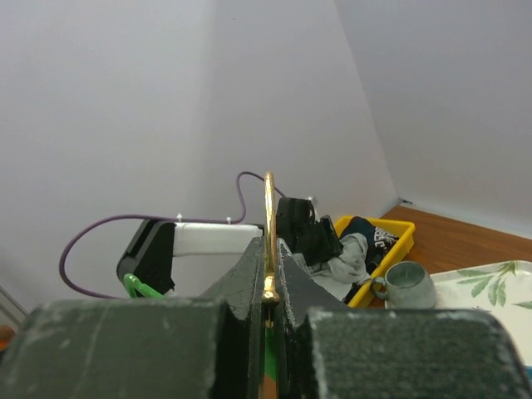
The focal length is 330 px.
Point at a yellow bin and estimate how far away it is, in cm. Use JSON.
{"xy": [403, 229], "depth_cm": 86.7}
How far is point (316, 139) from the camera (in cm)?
94.2
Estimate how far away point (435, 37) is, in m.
0.696
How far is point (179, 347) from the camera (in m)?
0.031
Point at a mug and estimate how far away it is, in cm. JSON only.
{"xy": [407, 283], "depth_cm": 68.1}
